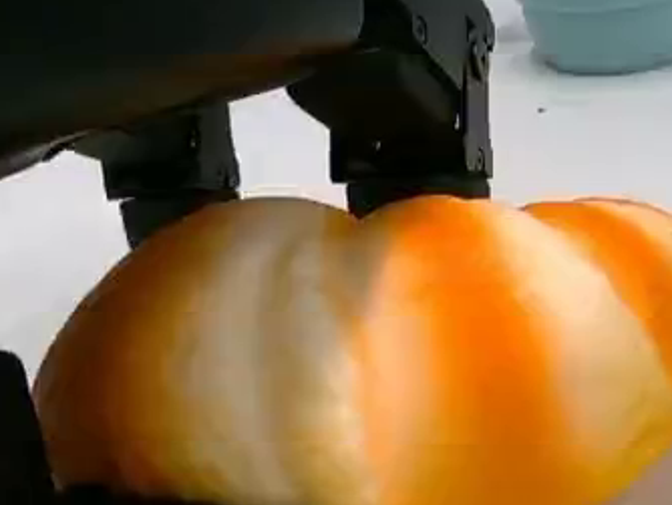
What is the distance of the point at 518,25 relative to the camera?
1.162 feet

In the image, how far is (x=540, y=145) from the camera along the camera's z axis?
24.3 centimetres

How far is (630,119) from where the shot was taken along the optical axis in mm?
243

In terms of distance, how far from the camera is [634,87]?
0.870 ft

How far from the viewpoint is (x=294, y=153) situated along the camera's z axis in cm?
28.5

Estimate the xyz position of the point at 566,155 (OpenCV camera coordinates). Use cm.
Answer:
(6.9, -2.9, 23.4)

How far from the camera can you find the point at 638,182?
0.688ft

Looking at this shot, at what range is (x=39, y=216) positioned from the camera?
11.57 inches

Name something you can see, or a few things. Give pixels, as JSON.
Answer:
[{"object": "roll", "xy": [385, 369]}]

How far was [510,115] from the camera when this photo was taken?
27.0cm
